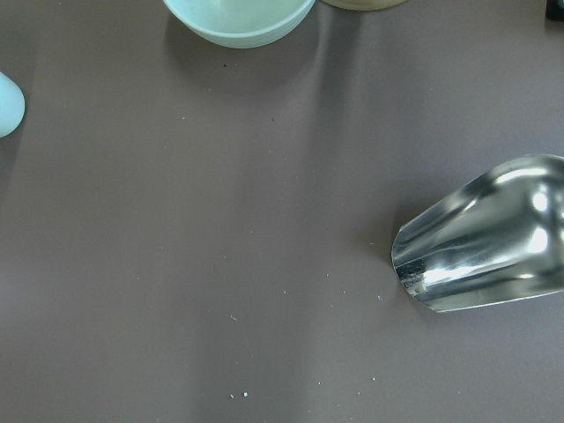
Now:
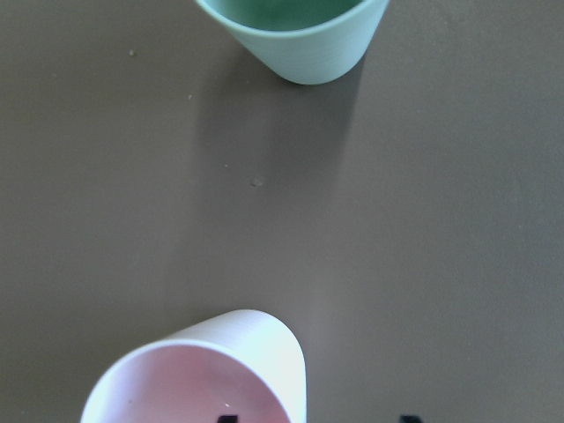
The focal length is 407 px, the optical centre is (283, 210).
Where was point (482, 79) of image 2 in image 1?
[81, 136]
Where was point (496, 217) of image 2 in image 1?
[85, 208]
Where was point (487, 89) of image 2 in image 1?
[83, 141]
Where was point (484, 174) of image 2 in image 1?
[80, 185]
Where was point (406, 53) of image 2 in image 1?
[44, 122]
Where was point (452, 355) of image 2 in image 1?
[62, 285]
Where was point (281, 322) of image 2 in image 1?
out of view
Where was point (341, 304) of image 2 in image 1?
[6, 261]
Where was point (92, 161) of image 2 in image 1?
out of view
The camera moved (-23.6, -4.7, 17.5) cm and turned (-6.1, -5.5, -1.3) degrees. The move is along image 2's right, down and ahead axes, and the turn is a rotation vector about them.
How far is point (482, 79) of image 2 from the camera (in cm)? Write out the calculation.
In image 1: (81, 136)
Lens distortion: small
With the camera's turn undone = (81, 136) rotated by (6.1, 5.5, 1.3) degrees = (125, 90)
Disparity in x = 125 - 482 = -357 px
Pixels from centre = 125 - 283 = -158 px
Depth = (focal length * move right - pixels from centre * move ahead) / disparity = (407 * (-23.6) - (-158) * 17.5) / (-357) = (-9605.2 - (-2765)) / (-357) = -6840.2 / (-357) = 19.2 cm
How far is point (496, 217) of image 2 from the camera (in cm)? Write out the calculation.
In image 1: (85, 208)
Lens distortion: small
With the camera's turn undone = (85, 208) rotated by (6.1, 5.5, 1.3) degrees = (131, 161)
Disparity in x = 131 - 496 = -365 px
Pixels from centre = 131 - 283 = -152 px
Depth = (focal length * move right - pixels from centre * move ahead) / disparity = (407 * (-23.6) - (-152) * 17.5) / (-365) = (-9605.2 - (-2660)) / (-365) = -6945.2 / (-365) = 19.0 cm
